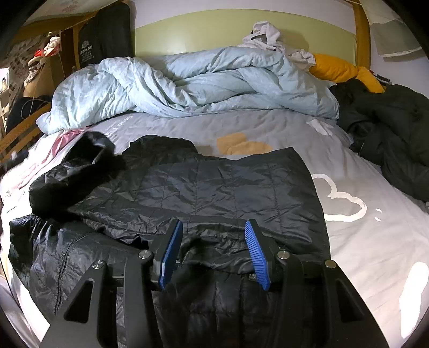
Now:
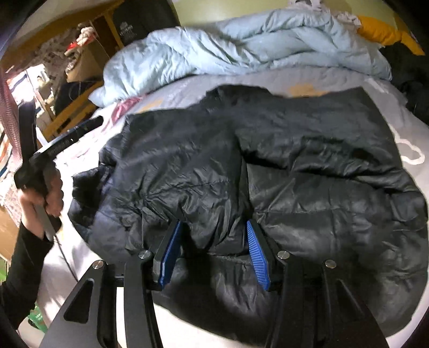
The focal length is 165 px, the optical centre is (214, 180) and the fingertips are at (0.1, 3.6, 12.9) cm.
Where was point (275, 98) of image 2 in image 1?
[193, 159]
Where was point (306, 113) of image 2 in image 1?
[217, 186]
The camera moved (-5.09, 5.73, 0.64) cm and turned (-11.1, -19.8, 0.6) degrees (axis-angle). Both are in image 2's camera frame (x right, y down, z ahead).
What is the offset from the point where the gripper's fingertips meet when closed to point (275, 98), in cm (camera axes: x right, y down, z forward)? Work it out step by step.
Same point in image 1: (193, 159)
Lens distortion: too large to triangulate
Estimated depth ≈ 25.3 cm
Right of the camera ≈ 10.9 cm
Down from the camera ≈ -14.5 cm
Offset = (right, down, depth) − fingertips = (10.9, -14.5, 25.3) − (0.1, 3.6, 12.9) = (10.8, -18.1, 12.4) cm
Would closing now pinch that exact spot? no
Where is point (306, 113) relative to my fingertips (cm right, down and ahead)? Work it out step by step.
Same point in image 1: (217, 186)
Lens distortion: too large to triangulate
Estimated depth ≈ 18.2 cm
Right of the camera ≈ 12.4 cm
Down from the camera ≈ -8.9 cm
Offset = (right, down, depth) − fingertips = (12.4, -8.9, 18.2) − (0.1, 3.6, 12.9) = (12.3, -12.5, 5.3) cm
Would closing now pinch that exact spot? no
